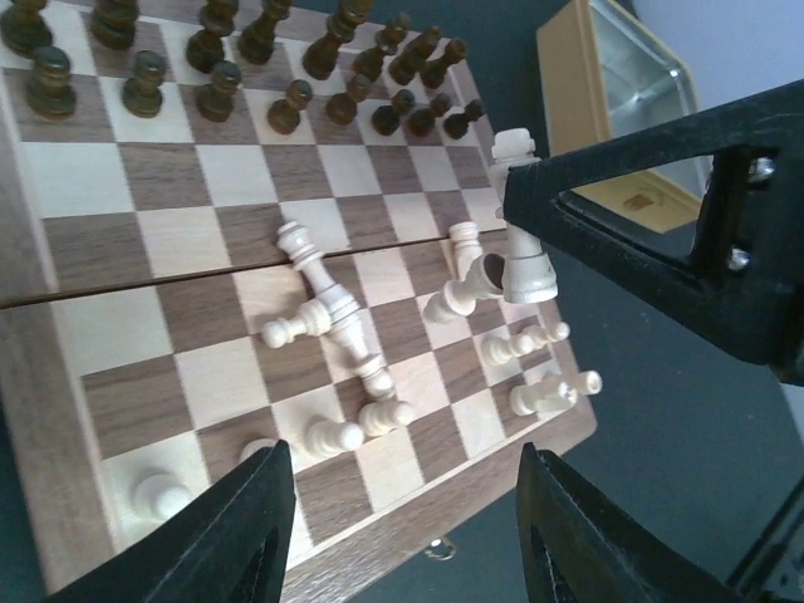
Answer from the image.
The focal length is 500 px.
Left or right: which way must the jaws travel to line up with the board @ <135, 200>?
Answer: Left
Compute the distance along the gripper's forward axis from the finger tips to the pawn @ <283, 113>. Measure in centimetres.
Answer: 17.5 centimeters
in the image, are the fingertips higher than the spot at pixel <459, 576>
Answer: Yes
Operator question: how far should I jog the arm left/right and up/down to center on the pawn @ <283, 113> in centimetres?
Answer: Left 6.0 centimeters and up 5.2 centimeters
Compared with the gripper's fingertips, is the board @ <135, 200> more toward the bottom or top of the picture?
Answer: Top
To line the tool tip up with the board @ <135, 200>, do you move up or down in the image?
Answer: Up
